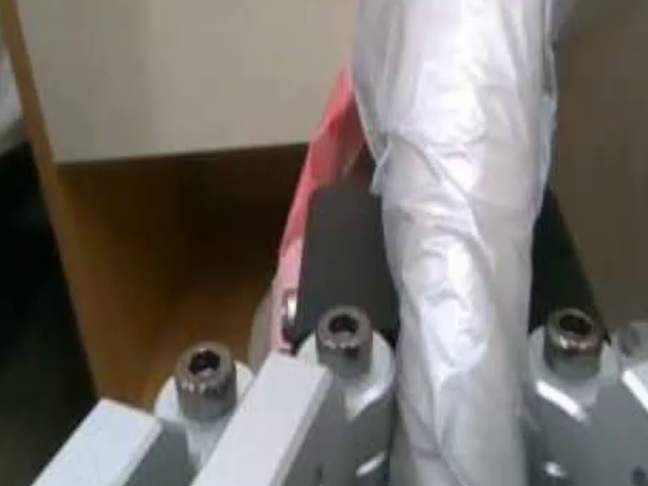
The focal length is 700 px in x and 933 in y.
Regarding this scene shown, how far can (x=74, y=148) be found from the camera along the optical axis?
511 mm

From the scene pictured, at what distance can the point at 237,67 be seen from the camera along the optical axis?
467 mm

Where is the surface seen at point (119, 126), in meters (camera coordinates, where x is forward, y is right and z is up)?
(0.499, -0.146, 0.064)

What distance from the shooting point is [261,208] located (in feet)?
2.86

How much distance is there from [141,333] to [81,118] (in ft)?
0.70

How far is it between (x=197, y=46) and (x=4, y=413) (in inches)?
18.13

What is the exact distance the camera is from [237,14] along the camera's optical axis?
0.45 m

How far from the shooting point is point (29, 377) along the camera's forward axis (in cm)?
80.0

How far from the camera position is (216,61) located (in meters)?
0.47

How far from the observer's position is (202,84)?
1.562 feet

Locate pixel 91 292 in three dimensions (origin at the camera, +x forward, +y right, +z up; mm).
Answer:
(574, -187, -28)

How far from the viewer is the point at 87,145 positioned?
1.669 feet

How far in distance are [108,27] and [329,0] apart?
15.1 cm

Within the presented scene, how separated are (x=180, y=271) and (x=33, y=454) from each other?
0.20m

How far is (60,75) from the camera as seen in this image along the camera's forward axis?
0.48 m

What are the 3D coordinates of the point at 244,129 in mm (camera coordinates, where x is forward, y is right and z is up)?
(487, -55, 61)
